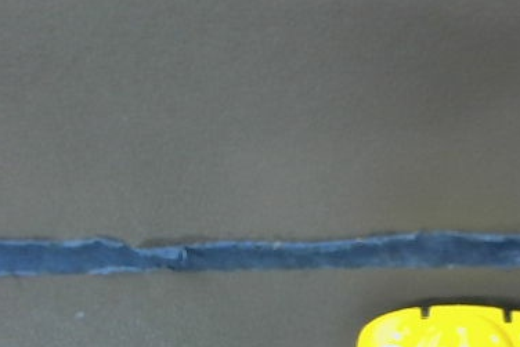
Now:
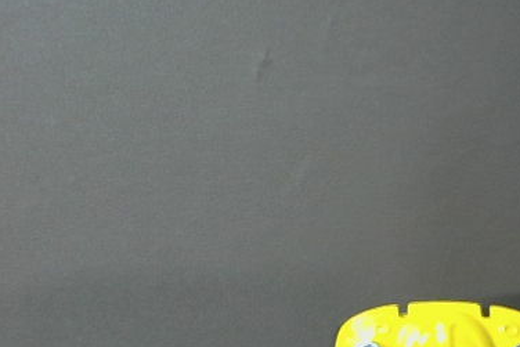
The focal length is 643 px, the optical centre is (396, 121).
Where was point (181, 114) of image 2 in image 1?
out of view
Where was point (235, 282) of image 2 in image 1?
[340, 42]
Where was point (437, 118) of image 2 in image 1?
out of view
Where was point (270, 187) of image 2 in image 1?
out of view
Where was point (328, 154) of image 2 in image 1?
out of view
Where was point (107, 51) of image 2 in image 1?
out of view
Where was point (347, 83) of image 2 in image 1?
out of view
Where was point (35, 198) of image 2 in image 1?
out of view
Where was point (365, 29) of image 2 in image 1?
out of view
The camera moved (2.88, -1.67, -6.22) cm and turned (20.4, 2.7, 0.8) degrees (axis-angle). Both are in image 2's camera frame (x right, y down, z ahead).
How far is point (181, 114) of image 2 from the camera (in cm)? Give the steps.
Match in image 1: out of view, so can't triangulate
Estimated depth ≈ 17.6 cm
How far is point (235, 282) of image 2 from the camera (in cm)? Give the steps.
Match in image 1: (340, 42)
Lens distortion: small
Without the rotation = (340, 42) rotated by (-20.4, -2.7, -0.8) degrees = (308, 275)
Parallax in x = 308 − 235 = 73 px
Pixels from centre = 308 − 396 = -88 px
Depth = (focal length × move right − pixels from centre × move ahead) / parallax = (643 × 2.88 − (-88) × (-6.22)) / 73 = (1851.84 − 547.36) / 73 = 1304.48 / 73 = 17.9 cm
